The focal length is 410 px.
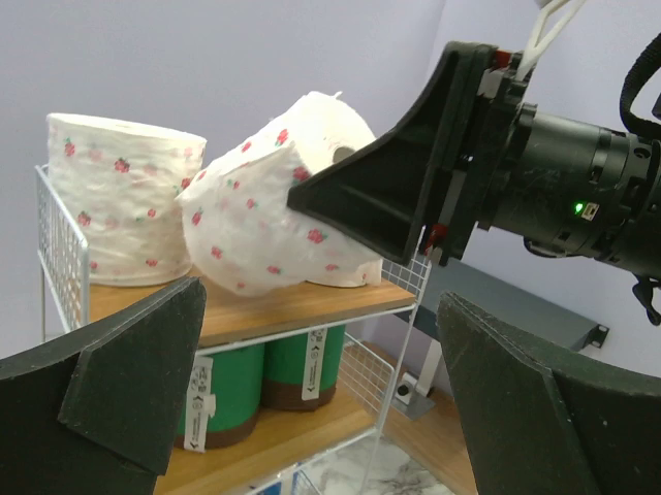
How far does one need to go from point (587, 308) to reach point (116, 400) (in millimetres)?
843

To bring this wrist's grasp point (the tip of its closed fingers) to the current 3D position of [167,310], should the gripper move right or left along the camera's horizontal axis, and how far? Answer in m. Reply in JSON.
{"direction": "left", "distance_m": 0.043}

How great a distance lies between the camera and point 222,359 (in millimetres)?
347

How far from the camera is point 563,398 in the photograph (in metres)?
0.067

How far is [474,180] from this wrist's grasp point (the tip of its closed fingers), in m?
0.085

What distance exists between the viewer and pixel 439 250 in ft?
0.626

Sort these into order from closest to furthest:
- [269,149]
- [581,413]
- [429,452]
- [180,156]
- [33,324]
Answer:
[581,413] < [269,149] < [180,156] < [33,324] < [429,452]

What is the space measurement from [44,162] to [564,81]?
87.6 centimetres

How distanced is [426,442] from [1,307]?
29.45 inches

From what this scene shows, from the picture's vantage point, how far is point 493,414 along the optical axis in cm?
9.7

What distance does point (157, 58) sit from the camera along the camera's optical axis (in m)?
0.572

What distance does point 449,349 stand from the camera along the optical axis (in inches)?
5.14

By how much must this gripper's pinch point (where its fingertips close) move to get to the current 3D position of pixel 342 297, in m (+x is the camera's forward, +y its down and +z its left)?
(0.223, 0.023, -0.015)

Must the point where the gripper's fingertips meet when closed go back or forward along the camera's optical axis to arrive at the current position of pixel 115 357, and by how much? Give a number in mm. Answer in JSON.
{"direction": "back", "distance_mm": 59}

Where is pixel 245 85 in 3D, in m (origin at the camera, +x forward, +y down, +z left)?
(0.672, -0.279, 0.147)

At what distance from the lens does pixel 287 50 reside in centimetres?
69.7

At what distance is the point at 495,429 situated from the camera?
9.6 centimetres

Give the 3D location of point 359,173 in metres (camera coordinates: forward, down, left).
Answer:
(0.206, -0.040, -0.014)

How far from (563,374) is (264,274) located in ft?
0.711

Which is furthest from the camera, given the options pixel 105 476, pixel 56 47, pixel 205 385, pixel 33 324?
pixel 33 324

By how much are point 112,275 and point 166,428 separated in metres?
0.218

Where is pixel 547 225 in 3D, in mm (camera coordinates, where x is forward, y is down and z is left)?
(175, -12, -94)

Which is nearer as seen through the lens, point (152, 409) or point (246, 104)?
point (152, 409)

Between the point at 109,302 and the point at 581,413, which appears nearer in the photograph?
the point at 581,413

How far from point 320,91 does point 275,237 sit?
0.606 m

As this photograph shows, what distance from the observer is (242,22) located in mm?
630

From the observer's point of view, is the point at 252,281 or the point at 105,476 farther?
the point at 252,281
